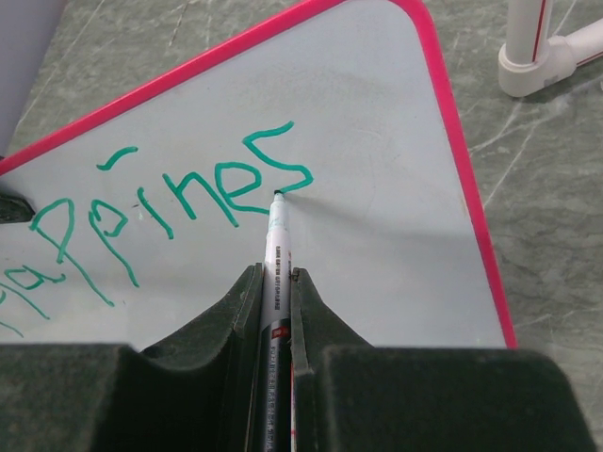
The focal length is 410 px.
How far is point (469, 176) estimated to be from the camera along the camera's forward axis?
0.168 m

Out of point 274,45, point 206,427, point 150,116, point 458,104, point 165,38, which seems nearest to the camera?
point 206,427

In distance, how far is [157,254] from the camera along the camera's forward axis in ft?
0.717

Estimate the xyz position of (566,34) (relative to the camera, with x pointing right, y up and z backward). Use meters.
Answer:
(0.219, 0.158, -0.337)

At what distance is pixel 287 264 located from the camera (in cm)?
14.2

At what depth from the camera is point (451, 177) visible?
0.168 m

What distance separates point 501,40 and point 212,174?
0.310 m

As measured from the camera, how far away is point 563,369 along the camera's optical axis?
0.938 feet

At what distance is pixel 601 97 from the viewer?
1.038 feet

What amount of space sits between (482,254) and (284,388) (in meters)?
0.133

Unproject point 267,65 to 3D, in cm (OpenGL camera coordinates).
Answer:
(-1.3, 6.0, -15.2)

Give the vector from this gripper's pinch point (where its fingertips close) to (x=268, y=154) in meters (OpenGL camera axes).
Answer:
(-0.006, 0.048, -0.025)

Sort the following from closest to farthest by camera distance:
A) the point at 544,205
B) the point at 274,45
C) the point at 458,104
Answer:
the point at 274,45
the point at 544,205
the point at 458,104

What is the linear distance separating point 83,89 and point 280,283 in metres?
0.601

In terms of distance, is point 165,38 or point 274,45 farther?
point 165,38

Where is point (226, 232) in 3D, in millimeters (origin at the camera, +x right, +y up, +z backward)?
(-38, -3, -204)

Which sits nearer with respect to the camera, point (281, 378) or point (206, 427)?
point (206, 427)

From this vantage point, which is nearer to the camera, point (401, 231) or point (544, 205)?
point (401, 231)

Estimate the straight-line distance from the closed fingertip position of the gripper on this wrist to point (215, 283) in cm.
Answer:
8.9

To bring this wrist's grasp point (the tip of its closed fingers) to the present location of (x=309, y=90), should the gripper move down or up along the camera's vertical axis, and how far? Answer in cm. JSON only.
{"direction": "up", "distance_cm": 6.9}

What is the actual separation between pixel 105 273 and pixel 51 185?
6.0cm

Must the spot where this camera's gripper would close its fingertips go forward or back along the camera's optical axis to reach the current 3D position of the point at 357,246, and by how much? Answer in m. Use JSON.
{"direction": "forward", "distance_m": 0.049}

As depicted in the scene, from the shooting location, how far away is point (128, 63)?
56.3 cm

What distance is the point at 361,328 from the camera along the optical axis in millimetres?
227

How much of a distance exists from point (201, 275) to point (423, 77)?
15.0 cm

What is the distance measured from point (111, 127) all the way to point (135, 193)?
3.4 centimetres

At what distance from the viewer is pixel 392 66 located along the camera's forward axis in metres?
0.145
